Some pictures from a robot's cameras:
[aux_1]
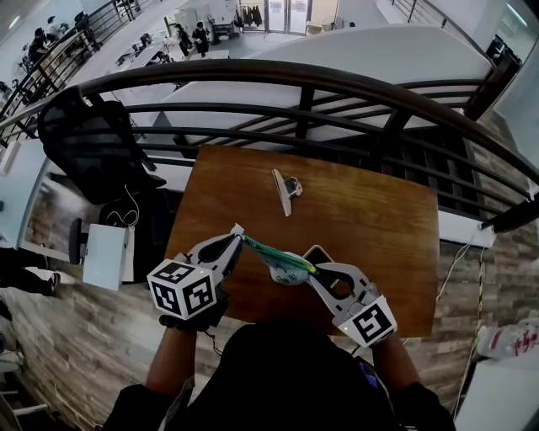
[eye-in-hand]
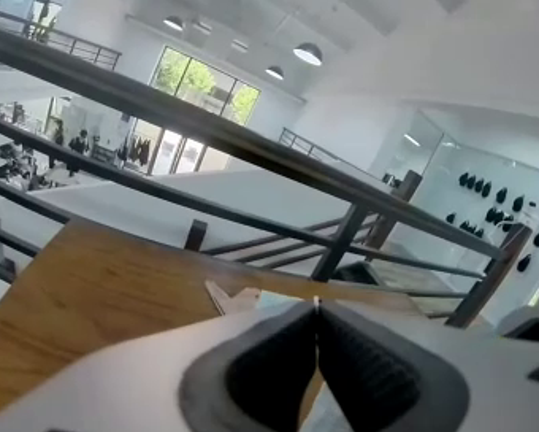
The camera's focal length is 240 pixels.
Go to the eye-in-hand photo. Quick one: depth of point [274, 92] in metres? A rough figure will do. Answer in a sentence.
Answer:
The camera is 6.2 m from point [274, 92].
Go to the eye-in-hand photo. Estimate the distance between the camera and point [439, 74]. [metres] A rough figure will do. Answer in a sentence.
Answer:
It's 2.2 m away.
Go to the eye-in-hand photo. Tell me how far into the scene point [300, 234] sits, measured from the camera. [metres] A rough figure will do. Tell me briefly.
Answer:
Around 0.8 m.
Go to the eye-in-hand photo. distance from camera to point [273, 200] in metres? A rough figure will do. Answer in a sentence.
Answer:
I'd estimate 2.3 m.
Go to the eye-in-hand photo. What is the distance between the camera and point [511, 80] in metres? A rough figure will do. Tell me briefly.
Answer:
Estimated at 1.4 m.
